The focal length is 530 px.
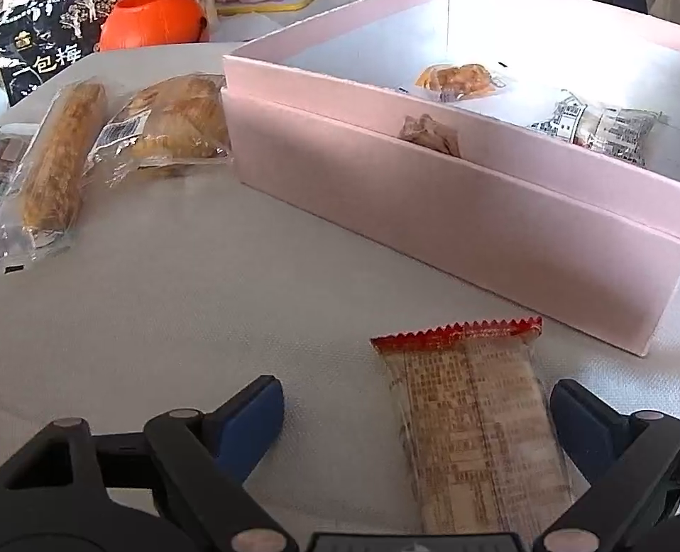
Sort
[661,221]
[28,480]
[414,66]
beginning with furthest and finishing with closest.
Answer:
[414,66], [661,221], [28,480]

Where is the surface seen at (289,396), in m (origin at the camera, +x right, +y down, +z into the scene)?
(-0.016, 0.038, 0.164)

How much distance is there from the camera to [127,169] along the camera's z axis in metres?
0.244

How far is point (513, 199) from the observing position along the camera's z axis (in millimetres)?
157

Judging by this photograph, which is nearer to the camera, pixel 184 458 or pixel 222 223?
pixel 184 458

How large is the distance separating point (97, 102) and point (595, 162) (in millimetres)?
294

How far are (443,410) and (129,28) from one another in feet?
2.081

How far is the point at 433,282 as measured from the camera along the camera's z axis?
19.5 cm

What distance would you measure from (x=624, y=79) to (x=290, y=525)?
0.295m

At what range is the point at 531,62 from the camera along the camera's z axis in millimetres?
303

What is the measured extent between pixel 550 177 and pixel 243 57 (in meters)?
0.145

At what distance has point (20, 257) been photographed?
0.229 meters

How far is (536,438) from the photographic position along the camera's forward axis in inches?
4.77

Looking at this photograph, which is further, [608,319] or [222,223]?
[222,223]

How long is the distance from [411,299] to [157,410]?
9.7cm

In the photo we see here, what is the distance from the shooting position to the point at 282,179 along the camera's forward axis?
9.05 inches

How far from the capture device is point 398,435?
15.1cm

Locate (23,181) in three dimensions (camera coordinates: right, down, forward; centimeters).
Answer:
(-16.0, -4.5, 22.8)

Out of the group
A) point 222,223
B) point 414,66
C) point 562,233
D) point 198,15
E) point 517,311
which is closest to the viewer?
point 562,233

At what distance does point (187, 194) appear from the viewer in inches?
9.98

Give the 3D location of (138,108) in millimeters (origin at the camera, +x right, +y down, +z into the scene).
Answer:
(-110, -87, 259)

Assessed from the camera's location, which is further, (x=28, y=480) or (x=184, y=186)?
(x=184, y=186)

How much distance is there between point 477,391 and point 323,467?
0.161ft
